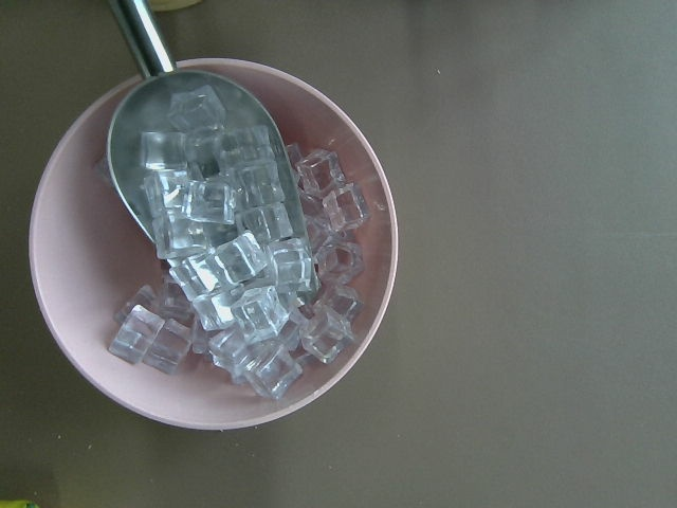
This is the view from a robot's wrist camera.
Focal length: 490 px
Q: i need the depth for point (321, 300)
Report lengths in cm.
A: Approximately 28.7 cm.
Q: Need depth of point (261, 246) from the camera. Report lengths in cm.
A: Approximately 27.1 cm.
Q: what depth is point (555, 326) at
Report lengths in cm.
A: Approximately 35.4 cm.
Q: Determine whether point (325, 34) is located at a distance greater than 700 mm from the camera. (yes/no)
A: No.
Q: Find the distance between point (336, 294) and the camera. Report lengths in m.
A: Approximately 0.292 m.
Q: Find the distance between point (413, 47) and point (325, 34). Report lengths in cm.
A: Approximately 6.5 cm.
